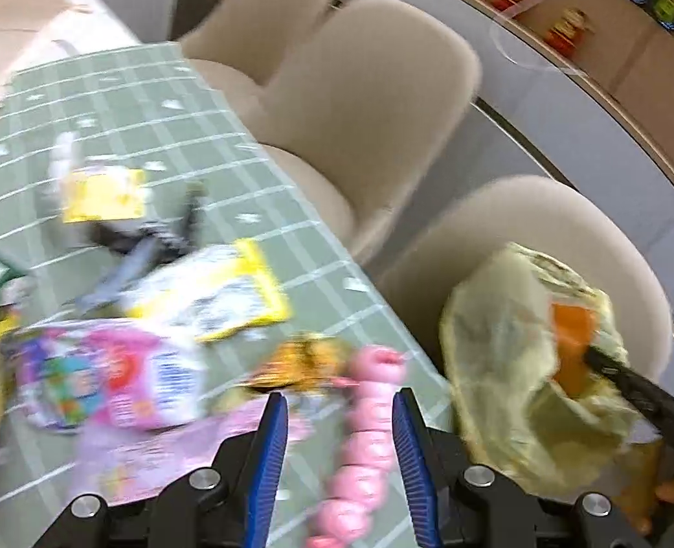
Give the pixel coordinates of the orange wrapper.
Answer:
[574,329]

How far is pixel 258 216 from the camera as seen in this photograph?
13.24 inches

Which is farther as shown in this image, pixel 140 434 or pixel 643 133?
pixel 643 133

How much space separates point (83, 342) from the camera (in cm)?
19.4

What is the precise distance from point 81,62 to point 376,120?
58.0 cm

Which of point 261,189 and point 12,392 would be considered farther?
point 261,189

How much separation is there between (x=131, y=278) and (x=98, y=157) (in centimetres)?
16.1

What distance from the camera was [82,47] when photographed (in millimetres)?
420

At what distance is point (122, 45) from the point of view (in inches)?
17.65

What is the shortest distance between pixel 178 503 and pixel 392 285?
40.4 cm

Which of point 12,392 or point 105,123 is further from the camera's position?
point 105,123

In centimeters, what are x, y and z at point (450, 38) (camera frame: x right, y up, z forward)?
(22.6, 48.1, 68.3)

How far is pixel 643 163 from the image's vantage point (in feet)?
1.937

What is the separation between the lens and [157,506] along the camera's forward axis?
62mm

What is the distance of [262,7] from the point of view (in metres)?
0.963

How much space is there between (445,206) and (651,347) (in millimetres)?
664

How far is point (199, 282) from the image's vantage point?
25.2 cm

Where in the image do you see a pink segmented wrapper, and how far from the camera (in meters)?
[364,451], 0.226 meters

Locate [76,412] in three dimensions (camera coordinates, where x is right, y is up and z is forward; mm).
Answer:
(-150, -76, 183)
